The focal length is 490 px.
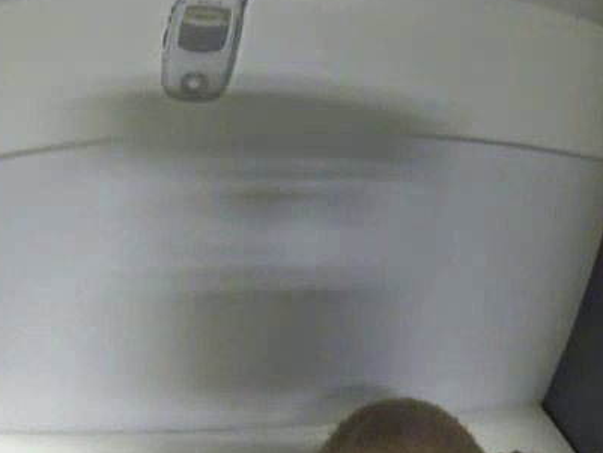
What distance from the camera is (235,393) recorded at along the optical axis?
0.704ft

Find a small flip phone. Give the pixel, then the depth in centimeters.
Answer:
(203, 38), 16.1 centimeters

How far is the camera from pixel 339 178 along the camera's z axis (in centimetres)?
18.5

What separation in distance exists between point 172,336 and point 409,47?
0.16m

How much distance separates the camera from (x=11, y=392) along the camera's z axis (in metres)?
0.20

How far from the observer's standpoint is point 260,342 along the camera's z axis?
206mm

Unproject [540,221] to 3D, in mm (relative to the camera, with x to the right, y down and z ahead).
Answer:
(103, -8, 198)

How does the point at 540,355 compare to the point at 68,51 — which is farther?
the point at 540,355

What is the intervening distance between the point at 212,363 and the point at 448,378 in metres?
0.12

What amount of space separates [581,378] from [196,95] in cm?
22.4

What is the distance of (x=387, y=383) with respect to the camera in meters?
0.22

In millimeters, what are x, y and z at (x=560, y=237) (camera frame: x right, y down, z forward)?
(115, -1, 202)

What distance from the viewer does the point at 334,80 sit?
0.17m

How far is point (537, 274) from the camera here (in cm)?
20.8

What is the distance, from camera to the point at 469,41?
169 mm

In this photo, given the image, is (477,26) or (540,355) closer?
(477,26)

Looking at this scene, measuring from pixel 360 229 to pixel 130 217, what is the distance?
0.288ft
